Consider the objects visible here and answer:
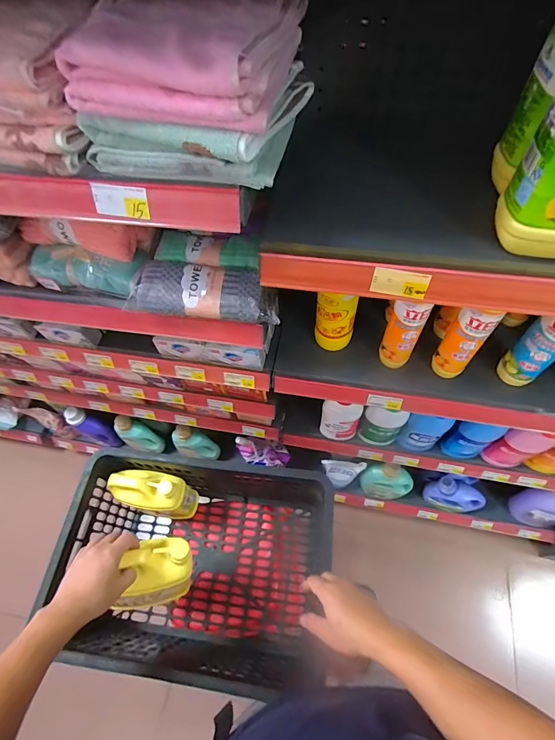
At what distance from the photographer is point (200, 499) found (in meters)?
0.93

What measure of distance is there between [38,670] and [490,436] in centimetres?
83.2

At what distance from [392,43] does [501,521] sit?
4.014ft

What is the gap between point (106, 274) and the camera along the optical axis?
549 mm

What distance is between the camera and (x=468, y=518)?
3.795 feet

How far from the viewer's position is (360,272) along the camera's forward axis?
1.337ft

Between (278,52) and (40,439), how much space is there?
153.2 centimetres

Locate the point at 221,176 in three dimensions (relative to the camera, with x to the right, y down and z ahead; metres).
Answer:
(-0.052, -0.179, 0.339)

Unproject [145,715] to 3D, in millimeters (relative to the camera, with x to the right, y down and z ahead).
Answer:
(-582, 1520, 1610)

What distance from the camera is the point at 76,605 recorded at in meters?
0.44

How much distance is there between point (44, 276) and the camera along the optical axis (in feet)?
1.86

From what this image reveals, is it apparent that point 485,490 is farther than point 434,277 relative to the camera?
Yes

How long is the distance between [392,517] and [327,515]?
2.453ft

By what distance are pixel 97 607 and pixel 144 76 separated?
1.903 ft

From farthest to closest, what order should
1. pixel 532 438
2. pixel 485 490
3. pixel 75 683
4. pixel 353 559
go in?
pixel 75 683, pixel 353 559, pixel 485 490, pixel 532 438

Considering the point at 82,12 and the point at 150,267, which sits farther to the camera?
the point at 150,267

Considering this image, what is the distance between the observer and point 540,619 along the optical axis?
1.75 meters

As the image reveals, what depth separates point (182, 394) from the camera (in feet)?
2.83

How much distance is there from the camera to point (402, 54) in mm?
477

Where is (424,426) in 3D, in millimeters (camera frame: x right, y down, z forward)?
(325, 125, 808)

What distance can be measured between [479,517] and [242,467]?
0.85 metres

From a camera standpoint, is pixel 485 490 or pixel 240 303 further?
pixel 485 490

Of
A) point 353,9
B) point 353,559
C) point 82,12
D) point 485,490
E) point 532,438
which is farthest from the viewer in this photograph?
point 353,559
